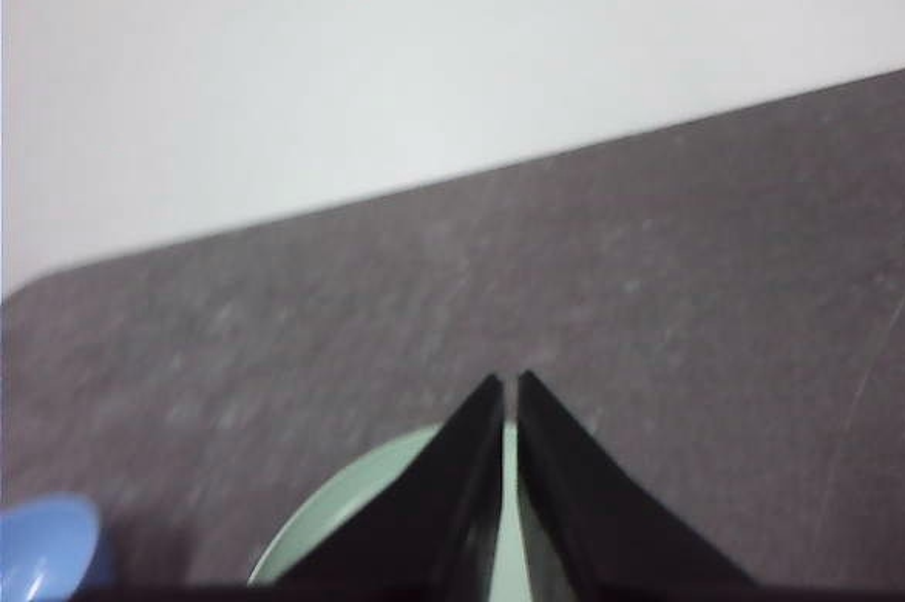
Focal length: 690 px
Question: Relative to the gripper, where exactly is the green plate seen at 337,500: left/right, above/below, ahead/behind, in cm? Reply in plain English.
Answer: The fingertips need to go 10cm to the left, 22cm down and 22cm forward.

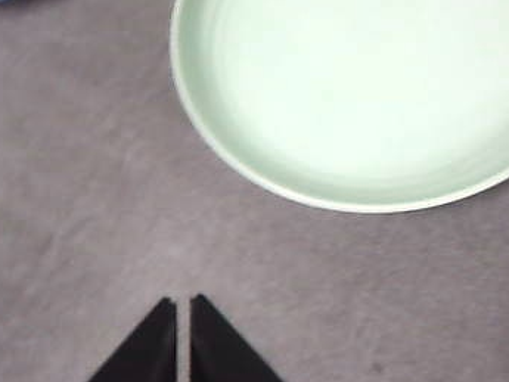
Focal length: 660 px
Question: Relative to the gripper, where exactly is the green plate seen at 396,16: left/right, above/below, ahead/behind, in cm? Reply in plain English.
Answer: The fingertips need to go 11cm to the right, 2cm up and 23cm forward.

